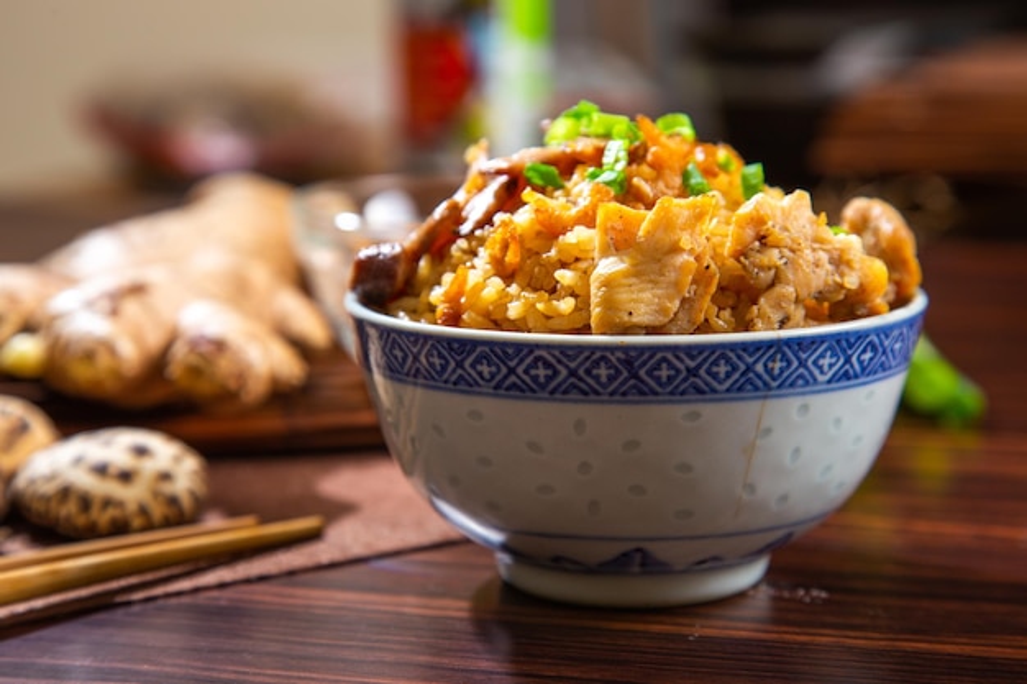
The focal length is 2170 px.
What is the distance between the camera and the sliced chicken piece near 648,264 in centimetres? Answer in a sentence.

The camera is separated from the sliced chicken piece near 648,264 by 41.2 cm.

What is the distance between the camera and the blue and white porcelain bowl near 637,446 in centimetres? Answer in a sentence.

The camera is separated from the blue and white porcelain bowl near 637,446 by 42.3 cm.

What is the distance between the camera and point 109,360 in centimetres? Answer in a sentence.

The camera is separated from point 109,360 by 58.8 cm.

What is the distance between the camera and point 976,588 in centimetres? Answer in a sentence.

The camera is separated from point 976,588 by 46.5 cm.

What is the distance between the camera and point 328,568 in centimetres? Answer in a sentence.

The camera is separated from point 328,568 by 48.7 cm.

